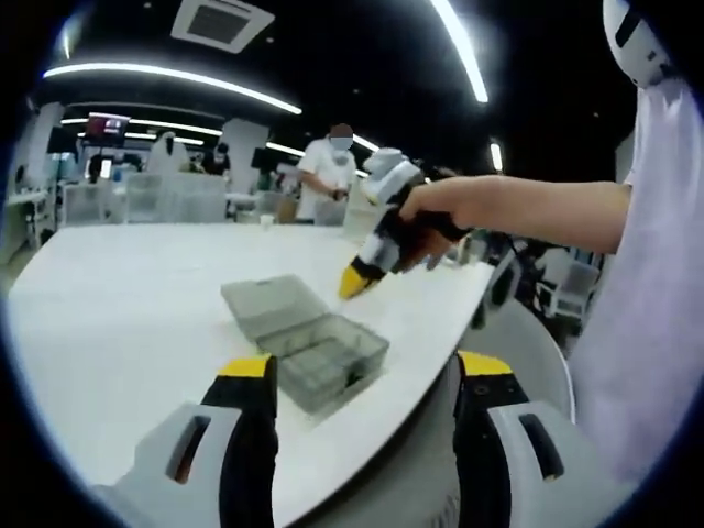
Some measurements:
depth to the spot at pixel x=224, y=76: 2.5 m
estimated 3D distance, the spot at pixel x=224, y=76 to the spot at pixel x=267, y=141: 2.5 m
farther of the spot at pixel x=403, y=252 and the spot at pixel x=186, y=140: the spot at pixel x=186, y=140
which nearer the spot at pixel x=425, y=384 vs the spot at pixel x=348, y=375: the spot at pixel x=348, y=375
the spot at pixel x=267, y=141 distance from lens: 5.0 m
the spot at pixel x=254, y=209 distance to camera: 2.9 m
